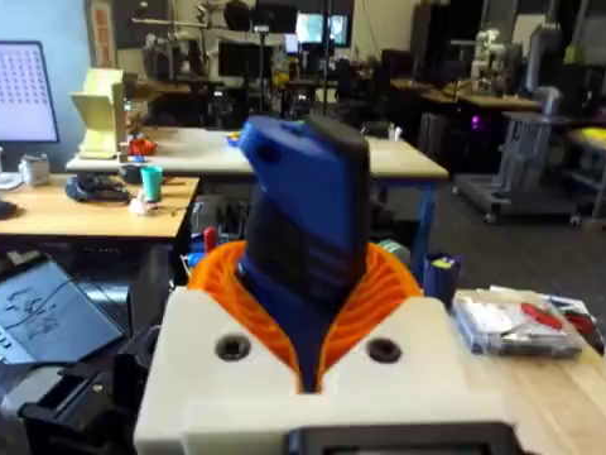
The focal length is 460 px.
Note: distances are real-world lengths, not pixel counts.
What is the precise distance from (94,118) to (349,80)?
3252 mm

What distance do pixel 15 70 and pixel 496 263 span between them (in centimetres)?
294.8

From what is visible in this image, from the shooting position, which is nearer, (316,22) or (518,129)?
(518,129)

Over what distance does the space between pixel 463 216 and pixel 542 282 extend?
44.50 inches

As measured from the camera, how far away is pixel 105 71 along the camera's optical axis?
2398 millimetres

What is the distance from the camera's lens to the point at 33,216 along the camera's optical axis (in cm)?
156.7

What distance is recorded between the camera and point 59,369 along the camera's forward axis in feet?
1.377

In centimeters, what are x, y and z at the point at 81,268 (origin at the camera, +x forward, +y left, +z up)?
(162.8, 78.7, -14.6)

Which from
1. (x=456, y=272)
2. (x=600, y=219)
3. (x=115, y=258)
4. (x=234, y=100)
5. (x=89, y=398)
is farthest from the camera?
(x=600, y=219)

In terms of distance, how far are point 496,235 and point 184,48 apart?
3.292m

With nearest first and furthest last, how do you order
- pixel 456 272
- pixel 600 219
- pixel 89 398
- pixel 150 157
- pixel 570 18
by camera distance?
pixel 89 398 < pixel 456 272 < pixel 150 157 < pixel 600 219 < pixel 570 18

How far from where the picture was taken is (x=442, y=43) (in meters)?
5.346

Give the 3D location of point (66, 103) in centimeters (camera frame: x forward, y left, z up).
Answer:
(247.6, 128.7, 67.7)

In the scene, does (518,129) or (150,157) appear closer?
(150,157)

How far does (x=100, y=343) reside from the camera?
31.17 inches

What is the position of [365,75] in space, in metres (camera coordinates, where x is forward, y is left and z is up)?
(5.043, -0.682, 1.668)

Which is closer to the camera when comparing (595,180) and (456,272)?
(456,272)

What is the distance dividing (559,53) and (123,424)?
4807 mm

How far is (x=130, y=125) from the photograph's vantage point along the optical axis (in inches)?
107.93

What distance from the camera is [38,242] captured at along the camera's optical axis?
1.461 m

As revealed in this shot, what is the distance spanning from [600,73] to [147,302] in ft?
14.198

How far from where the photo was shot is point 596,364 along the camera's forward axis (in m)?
0.804

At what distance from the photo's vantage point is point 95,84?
2.355 m
